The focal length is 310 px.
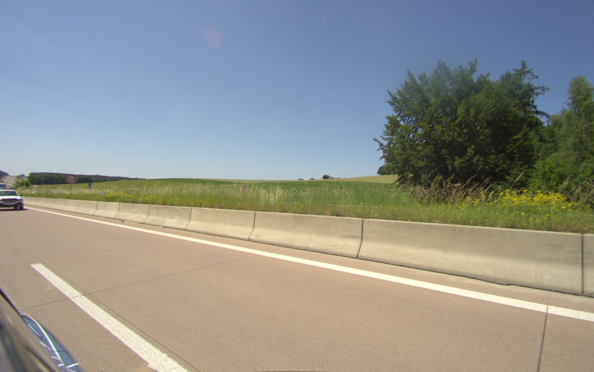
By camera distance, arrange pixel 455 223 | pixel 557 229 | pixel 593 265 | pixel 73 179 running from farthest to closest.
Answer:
pixel 73 179 > pixel 455 223 > pixel 557 229 > pixel 593 265

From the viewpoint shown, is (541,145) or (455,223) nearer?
(455,223)

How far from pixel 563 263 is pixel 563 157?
34.3 meters

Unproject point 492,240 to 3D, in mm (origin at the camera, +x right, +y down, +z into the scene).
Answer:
(3283, 883, 5069)

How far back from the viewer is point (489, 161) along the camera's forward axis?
32.7 meters

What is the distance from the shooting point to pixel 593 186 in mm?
26801

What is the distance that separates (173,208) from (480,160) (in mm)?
31602

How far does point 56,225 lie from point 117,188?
6.02 m

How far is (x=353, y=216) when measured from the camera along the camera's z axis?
7.13 metres

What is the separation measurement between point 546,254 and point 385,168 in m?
36.8

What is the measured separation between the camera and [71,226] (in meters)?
13.4

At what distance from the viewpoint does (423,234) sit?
5765mm

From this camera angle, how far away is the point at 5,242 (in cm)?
906

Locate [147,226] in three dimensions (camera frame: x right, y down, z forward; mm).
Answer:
(-6222, 1719, 13247)

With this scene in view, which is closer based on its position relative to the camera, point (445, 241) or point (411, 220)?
point (445, 241)

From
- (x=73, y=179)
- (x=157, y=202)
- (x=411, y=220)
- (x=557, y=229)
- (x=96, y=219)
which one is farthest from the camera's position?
(x=73, y=179)

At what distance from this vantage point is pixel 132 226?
1301 centimetres

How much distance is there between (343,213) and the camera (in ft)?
24.2

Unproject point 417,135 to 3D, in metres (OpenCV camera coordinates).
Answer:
(14.90, -5.77, 36.84)

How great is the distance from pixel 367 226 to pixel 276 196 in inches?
145

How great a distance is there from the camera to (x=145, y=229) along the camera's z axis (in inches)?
464

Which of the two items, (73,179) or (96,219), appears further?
(73,179)

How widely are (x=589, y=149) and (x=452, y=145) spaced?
11494 mm
